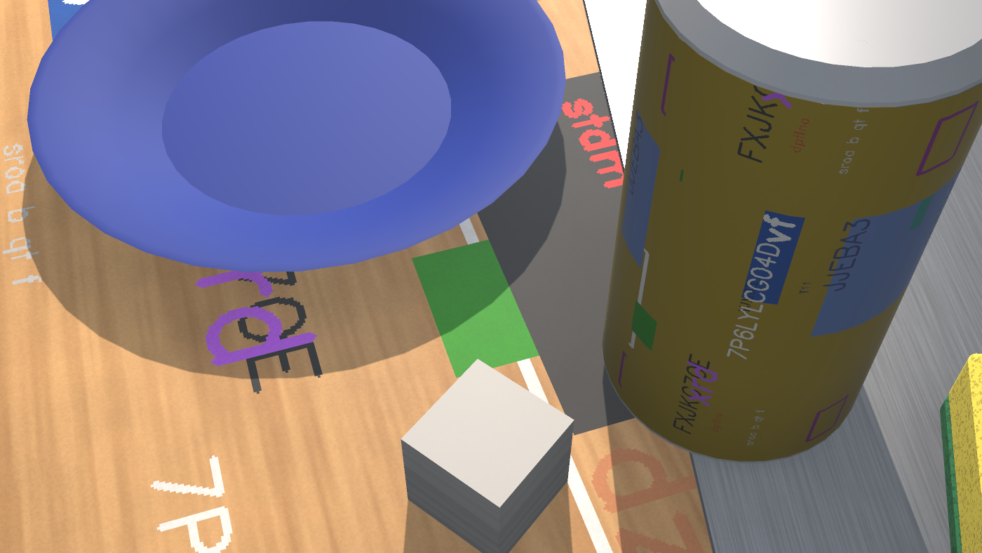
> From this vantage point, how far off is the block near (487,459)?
9.6 inches or so.
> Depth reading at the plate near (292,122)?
Maybe 13.7 inches.
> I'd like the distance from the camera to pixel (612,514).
Its depth is about 10.4 inches.
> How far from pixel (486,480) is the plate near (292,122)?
About 6.1 inches apart.
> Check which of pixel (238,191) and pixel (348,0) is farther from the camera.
Pixel (348,0).
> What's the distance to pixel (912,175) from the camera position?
Its depth is about 7.7 inches.
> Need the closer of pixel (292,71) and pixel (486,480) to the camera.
The nearer one is pixel (486,480).
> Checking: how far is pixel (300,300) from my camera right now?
Roughly 12.1 inches from the viewpoint.
